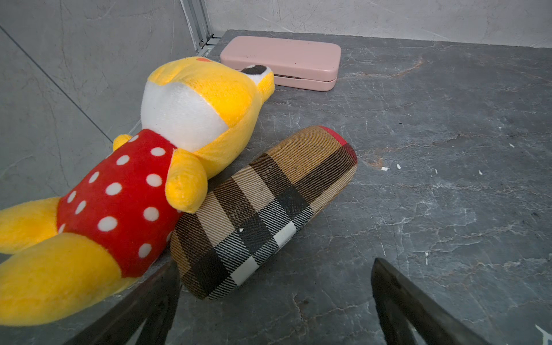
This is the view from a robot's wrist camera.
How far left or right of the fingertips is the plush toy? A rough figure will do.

Left by 8 centimeters.

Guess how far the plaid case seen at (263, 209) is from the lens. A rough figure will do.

13 centimeters.

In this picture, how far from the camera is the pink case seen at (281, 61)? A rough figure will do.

25 centimeters.

